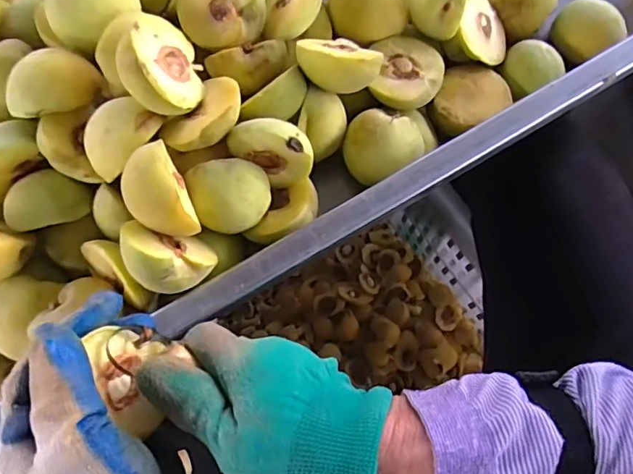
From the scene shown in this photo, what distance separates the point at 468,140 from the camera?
35.0cm

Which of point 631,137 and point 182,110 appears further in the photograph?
point 631,137

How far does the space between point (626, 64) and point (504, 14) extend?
105mm

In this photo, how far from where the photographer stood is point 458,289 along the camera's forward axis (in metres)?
0.633

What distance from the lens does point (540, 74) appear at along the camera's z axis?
405mm

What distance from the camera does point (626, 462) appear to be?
230 millimetres

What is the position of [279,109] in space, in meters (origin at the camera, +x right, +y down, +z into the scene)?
(-0.024, -0.084, 0.345)

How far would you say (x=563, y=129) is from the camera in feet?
1.342

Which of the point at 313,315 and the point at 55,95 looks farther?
the point at 313,315

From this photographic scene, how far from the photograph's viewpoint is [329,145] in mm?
372

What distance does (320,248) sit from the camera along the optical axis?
33.5 cm

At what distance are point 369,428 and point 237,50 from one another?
0.257m

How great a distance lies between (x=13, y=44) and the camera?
0.371m

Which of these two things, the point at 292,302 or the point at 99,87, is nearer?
the point at 99,87

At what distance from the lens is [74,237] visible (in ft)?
1.173

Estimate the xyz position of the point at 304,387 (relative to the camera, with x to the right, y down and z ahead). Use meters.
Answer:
(-0.005, 0.069, 0.237)

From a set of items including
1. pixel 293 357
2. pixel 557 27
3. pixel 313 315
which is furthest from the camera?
pixel 313 315

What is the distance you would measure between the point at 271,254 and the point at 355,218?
0.060m

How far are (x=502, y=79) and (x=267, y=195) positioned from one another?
0.213 m

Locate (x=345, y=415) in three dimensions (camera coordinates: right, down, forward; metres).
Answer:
(0.013, 0.079, 0.226)

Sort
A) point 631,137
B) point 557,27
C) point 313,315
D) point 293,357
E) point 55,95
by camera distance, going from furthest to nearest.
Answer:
1. point 631,137
2. point 313,315
3. point 557,27
4. point 55,95
5. point 293,357

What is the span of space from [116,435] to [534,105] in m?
0.327

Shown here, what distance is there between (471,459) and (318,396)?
7.2cm
